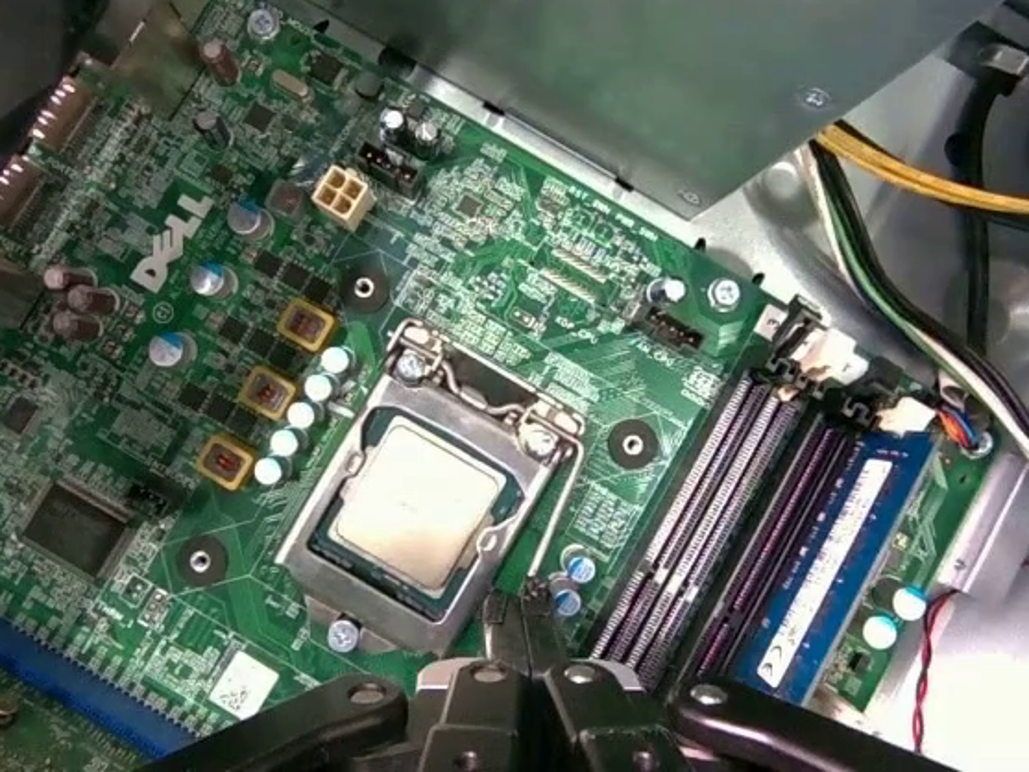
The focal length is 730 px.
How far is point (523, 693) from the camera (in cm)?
10.6
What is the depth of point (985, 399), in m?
0.173
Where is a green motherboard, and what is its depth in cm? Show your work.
Position in the image: (499, 253)
Endpoints: (136, 696), (467, 120)
Span in pixels = sqrt((467 - 136)**2 + (696 - 120)**2) = 664 px
Real span ~ 15.9 cm
Distance from the camera = focal length * real span / span in pixels = 730 * 15.9 / 664 = 17.5 cm
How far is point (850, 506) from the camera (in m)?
0.160
